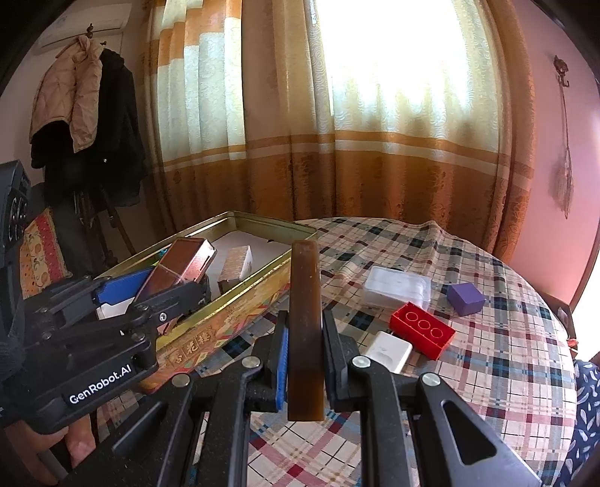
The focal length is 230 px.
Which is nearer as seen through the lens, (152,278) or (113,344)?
(113,344)

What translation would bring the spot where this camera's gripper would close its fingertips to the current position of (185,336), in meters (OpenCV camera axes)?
(-0.097, 0.028, 0.035)

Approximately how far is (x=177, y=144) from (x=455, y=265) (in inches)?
56.03

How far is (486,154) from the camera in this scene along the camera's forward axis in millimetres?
432

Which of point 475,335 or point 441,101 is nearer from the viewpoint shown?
point 475,335

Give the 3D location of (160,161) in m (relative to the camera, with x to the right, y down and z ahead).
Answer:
(-0.924, -0.629, 1.197)

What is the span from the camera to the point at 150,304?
0.106 metres

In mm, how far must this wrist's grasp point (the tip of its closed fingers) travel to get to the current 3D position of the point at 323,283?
173

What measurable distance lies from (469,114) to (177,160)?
143.6cm

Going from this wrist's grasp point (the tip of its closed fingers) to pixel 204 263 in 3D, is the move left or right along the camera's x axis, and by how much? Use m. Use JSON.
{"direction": "left", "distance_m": 0.071}

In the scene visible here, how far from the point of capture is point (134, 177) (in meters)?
0.957

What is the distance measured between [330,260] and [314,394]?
270mm

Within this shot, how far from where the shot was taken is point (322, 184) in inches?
29.88

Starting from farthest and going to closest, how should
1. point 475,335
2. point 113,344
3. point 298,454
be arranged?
point 475,335 > point 298,454 > point 113,344

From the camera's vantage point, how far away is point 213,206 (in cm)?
109.5

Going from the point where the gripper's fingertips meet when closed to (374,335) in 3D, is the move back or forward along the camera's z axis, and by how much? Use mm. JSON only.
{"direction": "forward", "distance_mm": 87}

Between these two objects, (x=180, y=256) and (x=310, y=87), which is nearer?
(x=180, y=256)

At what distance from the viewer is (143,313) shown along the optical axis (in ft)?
0.306

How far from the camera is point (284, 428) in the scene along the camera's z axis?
0.138 meters

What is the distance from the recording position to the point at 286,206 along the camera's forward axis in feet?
2.801

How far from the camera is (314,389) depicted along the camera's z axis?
8.9 cm

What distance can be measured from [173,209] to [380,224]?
137.2 cm

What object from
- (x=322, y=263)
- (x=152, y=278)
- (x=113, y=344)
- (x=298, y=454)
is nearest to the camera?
(x=113, y=344)

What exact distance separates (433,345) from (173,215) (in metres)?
1.587

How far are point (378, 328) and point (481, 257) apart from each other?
0.250m

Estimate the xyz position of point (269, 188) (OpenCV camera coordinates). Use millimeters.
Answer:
(-118, -250, 798)

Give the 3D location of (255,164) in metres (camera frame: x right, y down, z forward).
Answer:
(-0.163, -0.326, 0.742)
